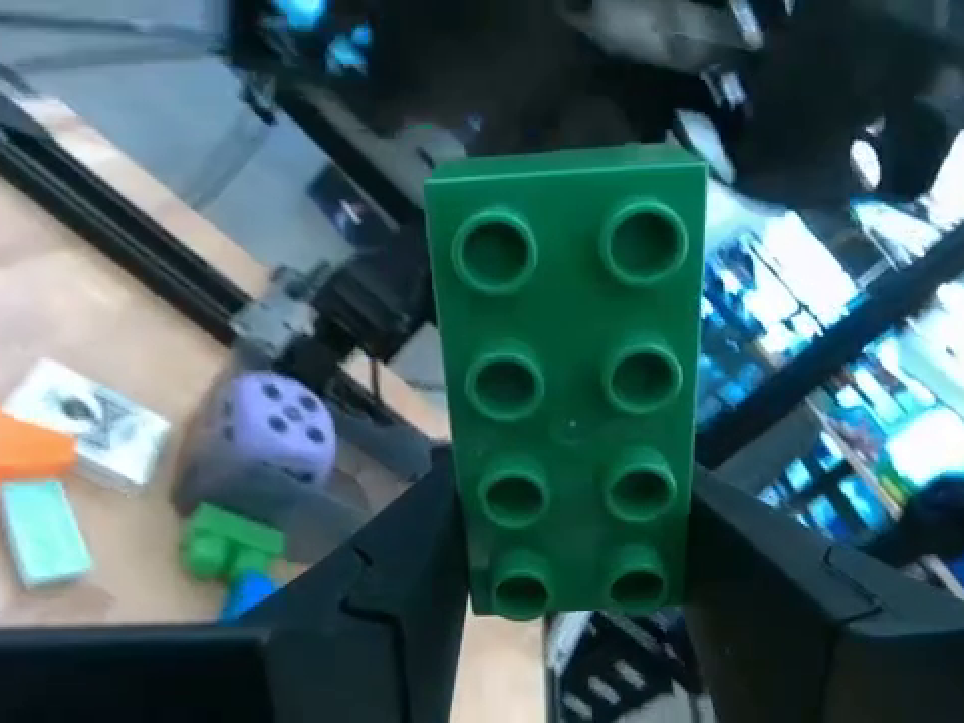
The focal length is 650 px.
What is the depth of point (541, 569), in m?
0.093
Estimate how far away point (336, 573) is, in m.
0.067
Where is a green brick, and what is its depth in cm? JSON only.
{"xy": [569, 227], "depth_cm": 7.8}
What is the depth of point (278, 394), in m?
0.492
